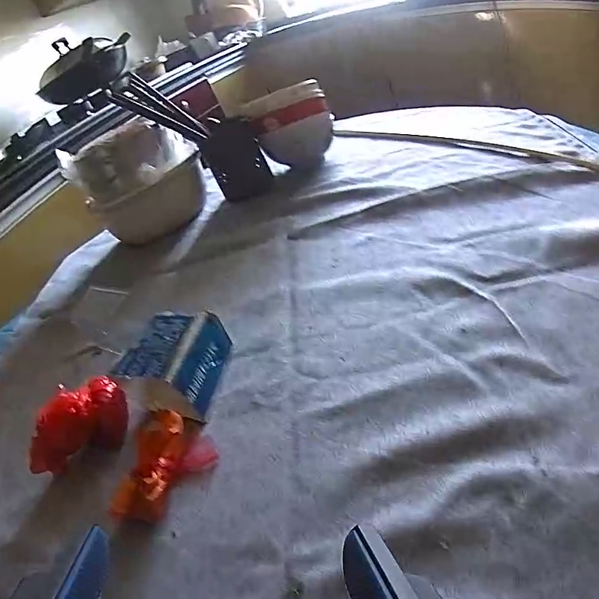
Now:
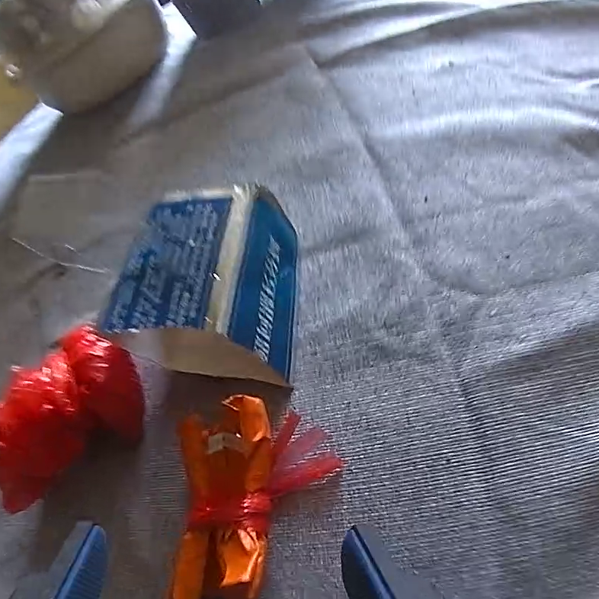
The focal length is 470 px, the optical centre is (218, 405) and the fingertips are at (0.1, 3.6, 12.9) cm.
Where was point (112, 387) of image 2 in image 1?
[111, 408]
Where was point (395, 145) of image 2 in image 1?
[306, 295]
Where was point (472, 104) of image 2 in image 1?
[367, 267]
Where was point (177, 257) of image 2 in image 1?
[157, 344]
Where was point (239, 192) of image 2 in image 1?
[199, 314]
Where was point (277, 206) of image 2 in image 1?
[220, 325]
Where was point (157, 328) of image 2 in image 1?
[140, 377]
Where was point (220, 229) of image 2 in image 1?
[183, 332]
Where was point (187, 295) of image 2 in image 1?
[157, 362]
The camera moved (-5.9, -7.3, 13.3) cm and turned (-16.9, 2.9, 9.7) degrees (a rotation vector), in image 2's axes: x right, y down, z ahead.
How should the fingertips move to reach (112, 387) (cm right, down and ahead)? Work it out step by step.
Same point in image 1: (111, 408)
Lens distortion: small
Corrected for the turn = (111, 408) rotated by (16.9, -2.9, -9.7) degrees = (71, 287)
Disparity in y = 287 - 387 = -100 px
Pixels from centre = 287 - 405 = -118 px
Depth = (focal length * move down - pixels from centre * move ahead) / disparity = (470 * (-7.3) - (-118) * 13.3) / (-100) = (-3431 - (-1569.4)) / (-100) = -1861.6 / (-100) = 18.6 cm
Right of the camera = (x - centre x) * depth / focal length = (112 - 218) * 18.6 / 470 = -4.2 cm
Down from the camera = (y - centre y) * depth / focal length = (387 - 405) * 18.6 / 470 = -0.7 cm
Offset = (right, down, depth) - fingertips = (-4.2, -0.7, 18.6) - (0.1, 3.6, 12.9) = (-4.3, -4.3, 5.7) cm
Would the fingertips close on that exact spot? no
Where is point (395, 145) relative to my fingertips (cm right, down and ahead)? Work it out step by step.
Same point in image 1: (306, 295)
Lens distortion: too large to triangulate
Depth: about 19.7 cm
Right of the camera: about 8.8 cm
Down from the camera: about -13.0 cm
Offset = (right, down, depth) - fingertips = (8.8, -13.0, 19.7) - (0.1, 3.6, 12.9) = (8.7, -16.6, 6.8) cm
Would the fingertips close on that exact spot? no
